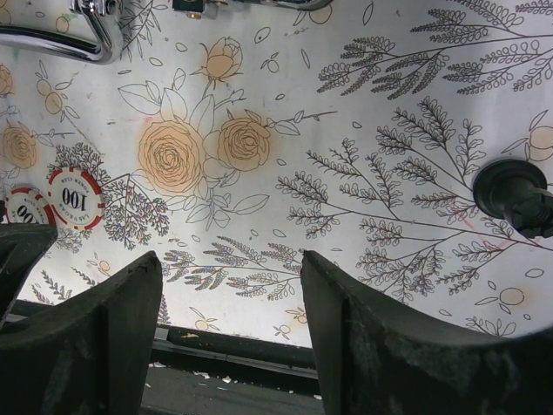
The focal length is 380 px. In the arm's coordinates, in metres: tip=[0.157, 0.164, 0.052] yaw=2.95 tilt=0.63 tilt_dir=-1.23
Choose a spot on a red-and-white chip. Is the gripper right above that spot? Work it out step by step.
Red-and-white chip: pixel (74, 192)
Going straight down, the gripper lands at: (266, 218)
Offset right in the picture: about -0.118 m
Offset up in the picture: about 0.005 m
Picture right, in the arm's axes = (cos(yaw), sin(yaw)) = (cos(2.95), sin(2.95)) = (-0.982, 0.190)
Picture up, in the arm's axes = (-sin(yaw), cos(yaw)) = (-0.190, -0.982)
Move = offset right * picture right + offset up * picture up = -0.118 * (-0.982, 0.190) + 0.005 * (-0.190, -0.982) = (0.115, -0.027) m
Target = tip + move = (0.157, 0.164) + (0.115, -0.027) = (0.272, 0.137) m
Length of the move = sqrt(0.115^2 + (-0.027)^2) = 0.118 m
Lined up (within 0.02 m)? 0.118 >= 0.02, so no
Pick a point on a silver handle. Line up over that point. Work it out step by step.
Silver handle: pixel (36, 39)
Going straight down, the gripper lands at: (266, 218)
Offset right in the picture: about -0.120 m
Offset up in the picture: about 0.088 m
Picture right, in the arm's axes = (cos(yaw), sin(yaw)) = (cos(2.95), sin(2.95)) = (-0.982, 0.190)
Picture up, in the arm's axes = (-sin(yaw), cos(yaw)) = (-0.190, -0.982)
Move = offset right * picture right + offset up * picture up = -0.120 * (-0.982, 0.190) + 0.088 * (-0.190, -0.982) = (0.101, -0.109) m
Target = tip + move = (0.157, 0.164) + (0.101, -0.109) = (0.258, 0.055) m
Length of the move = sqrt(0.101^2 + (-0.109)^2) = 0.149 m
Lined up already (within 0.02 m)? 0.149 >= 0.02, so no
